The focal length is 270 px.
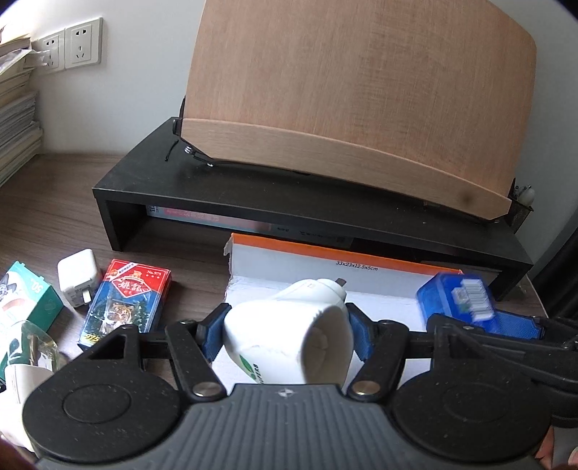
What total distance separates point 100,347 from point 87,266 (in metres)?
0.16

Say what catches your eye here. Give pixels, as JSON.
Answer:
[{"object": "open white cardboard box", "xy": [325, 275]}]

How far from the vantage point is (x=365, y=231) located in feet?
0.70

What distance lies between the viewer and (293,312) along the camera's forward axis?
99 millimetres

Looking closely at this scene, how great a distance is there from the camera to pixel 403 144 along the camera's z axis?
23.7cm

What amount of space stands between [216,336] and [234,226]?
0.19 meters

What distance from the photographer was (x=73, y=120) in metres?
0.33

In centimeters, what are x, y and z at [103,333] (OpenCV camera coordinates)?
(-13.8, 6.5, 16.0)

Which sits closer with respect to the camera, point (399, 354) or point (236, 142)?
point (399, 354)

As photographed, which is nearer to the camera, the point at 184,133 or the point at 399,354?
the point at 399,354

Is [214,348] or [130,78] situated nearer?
[214,348]

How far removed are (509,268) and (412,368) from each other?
0.680ft

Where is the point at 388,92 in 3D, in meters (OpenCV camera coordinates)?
(0.096, -0.146, 0.212)

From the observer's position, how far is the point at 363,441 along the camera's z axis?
43 mm

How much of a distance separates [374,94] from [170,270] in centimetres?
24.4

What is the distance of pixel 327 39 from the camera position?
189 millimetres

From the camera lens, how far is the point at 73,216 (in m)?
0.26

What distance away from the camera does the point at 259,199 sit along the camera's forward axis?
21.3 cm
